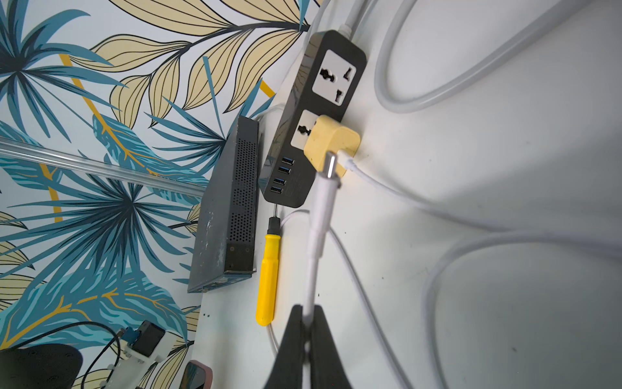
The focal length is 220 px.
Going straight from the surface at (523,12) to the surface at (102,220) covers 93.4 centimeters.
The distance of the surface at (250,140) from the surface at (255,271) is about 23.2 centimeters.
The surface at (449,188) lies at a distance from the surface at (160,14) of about 48.1 centimeters.
